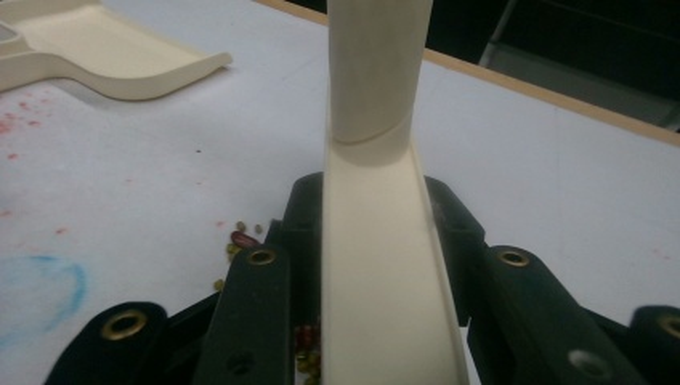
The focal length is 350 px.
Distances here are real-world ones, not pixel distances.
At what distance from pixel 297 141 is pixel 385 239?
0.18m

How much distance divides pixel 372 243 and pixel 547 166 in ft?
0.84

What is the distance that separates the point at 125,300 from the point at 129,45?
0.831 ft

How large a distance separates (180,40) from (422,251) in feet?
1.11

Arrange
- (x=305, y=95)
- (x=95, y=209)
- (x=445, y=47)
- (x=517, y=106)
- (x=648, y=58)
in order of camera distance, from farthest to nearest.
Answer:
1. (x=445, y=47)
2. (x=648, y=58)
3. (x=517, y=106)
4. (x=305, y=95)
5. (x=95, y=209)

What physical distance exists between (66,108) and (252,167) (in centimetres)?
13.4

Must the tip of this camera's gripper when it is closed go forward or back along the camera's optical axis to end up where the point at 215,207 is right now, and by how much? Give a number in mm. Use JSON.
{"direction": "forward", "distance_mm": 78}

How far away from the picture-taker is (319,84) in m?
0.31

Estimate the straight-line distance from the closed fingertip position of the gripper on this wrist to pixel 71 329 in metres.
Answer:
0.12

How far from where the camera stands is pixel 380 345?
0.06m

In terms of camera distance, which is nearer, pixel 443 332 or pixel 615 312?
pixel 443 332

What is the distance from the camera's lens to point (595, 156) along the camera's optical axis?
304mm

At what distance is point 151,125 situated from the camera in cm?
23.2

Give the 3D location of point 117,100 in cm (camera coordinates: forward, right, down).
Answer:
(24.5, -15.7, -6.5)

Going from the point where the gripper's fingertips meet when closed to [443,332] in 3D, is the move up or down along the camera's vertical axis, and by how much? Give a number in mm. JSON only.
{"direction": "down", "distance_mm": 20}

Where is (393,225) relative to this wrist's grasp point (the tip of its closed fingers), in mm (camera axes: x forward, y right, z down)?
(-28, 4, 1)

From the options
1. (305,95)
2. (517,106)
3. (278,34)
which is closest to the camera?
(305,95)

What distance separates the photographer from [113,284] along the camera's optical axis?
0.15m

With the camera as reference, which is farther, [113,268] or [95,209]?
[95,209]

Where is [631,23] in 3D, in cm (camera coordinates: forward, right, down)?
(126.0, 106.0, -61.4)

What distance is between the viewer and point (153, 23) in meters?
0.35

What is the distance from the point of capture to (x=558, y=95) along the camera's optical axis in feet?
1.41

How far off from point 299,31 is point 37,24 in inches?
9.41

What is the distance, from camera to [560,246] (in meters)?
0.21

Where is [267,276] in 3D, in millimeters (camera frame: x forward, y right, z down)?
(66, -14, 16)

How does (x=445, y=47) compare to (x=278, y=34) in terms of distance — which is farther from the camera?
(x=445, y=47)

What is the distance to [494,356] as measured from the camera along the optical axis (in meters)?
0.07
